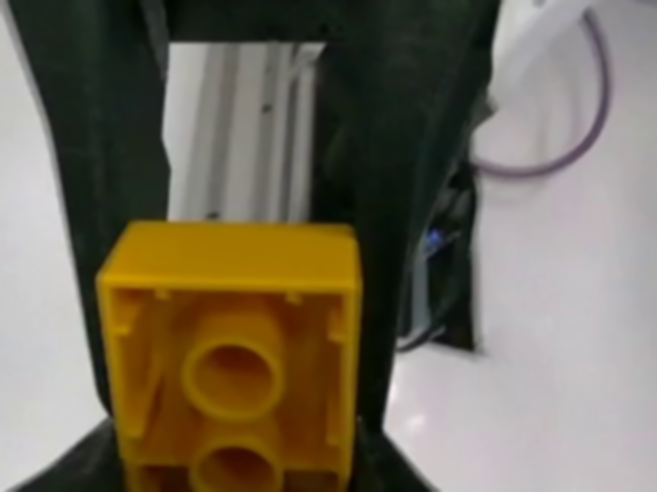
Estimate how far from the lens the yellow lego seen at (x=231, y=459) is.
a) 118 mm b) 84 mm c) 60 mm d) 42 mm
a

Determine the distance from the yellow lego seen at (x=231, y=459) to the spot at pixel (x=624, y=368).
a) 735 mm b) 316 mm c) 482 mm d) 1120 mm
c

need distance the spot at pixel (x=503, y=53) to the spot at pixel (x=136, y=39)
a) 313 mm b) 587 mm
a

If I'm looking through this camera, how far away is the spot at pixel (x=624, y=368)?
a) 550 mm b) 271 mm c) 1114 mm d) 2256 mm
a

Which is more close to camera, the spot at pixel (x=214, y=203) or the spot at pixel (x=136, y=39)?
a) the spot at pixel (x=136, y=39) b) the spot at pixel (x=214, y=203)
a

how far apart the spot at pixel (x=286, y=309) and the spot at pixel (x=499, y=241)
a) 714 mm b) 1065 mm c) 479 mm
c

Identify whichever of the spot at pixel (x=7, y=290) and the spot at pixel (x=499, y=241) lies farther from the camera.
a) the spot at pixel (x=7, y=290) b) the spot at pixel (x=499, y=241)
b

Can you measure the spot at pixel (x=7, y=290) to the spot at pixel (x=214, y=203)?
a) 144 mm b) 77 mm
a

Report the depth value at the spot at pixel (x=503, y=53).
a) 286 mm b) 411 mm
b

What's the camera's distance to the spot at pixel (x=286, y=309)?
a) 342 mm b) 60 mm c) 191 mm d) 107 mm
d

